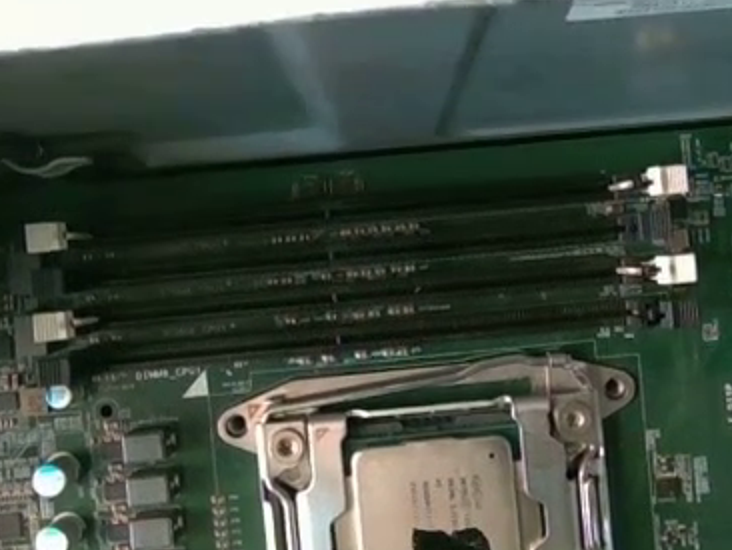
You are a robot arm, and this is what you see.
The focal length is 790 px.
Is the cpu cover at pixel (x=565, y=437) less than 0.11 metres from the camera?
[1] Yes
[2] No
[2] No
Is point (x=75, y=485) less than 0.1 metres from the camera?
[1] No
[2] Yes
[1] No
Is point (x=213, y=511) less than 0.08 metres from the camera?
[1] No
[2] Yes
[1] No
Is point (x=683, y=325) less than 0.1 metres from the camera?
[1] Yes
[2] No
[2] No
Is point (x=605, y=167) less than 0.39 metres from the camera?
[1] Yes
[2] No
[1] Yes
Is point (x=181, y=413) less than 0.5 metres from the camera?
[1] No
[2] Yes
[2] Yes
